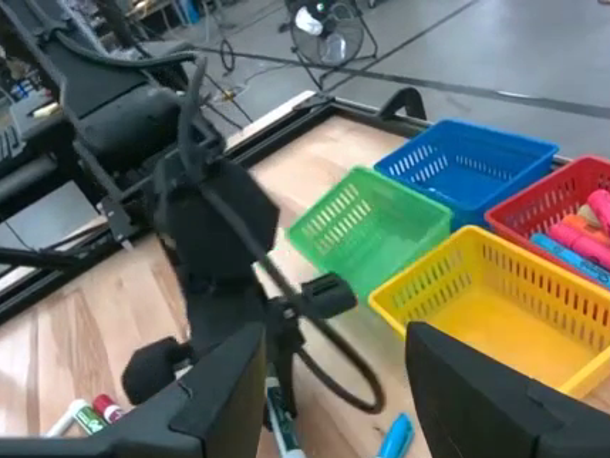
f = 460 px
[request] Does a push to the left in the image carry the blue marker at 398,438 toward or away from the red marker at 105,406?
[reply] Toward
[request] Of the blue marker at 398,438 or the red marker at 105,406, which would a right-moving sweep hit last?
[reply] The blue marker
